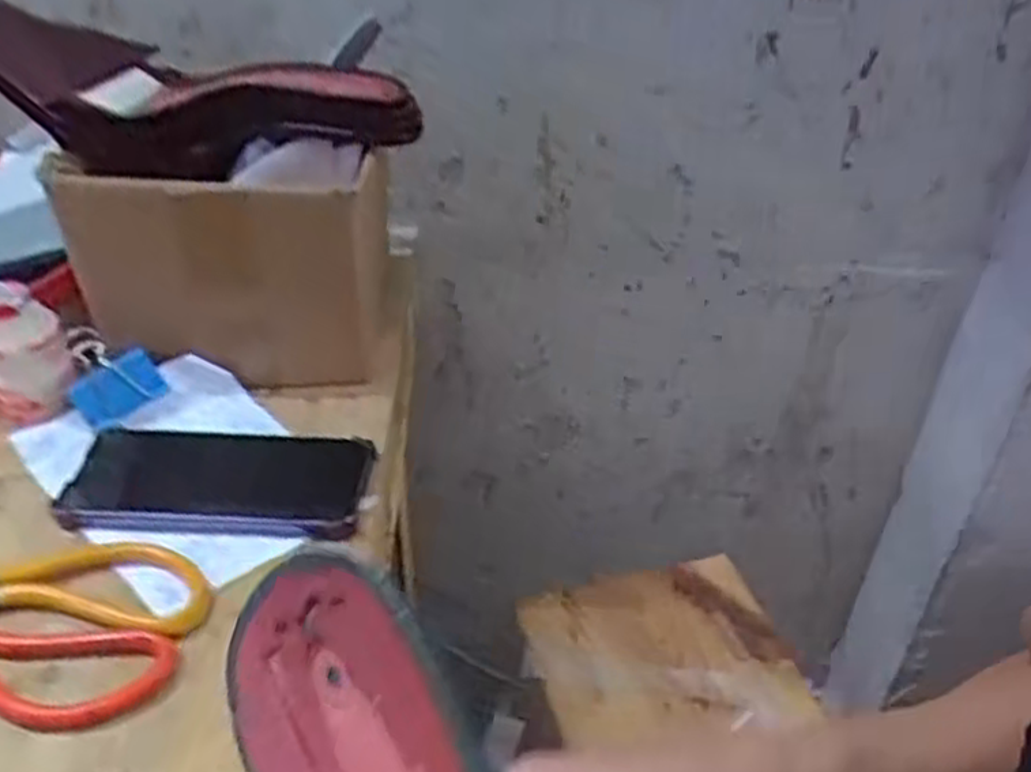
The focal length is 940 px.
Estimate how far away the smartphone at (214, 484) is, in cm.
55.3
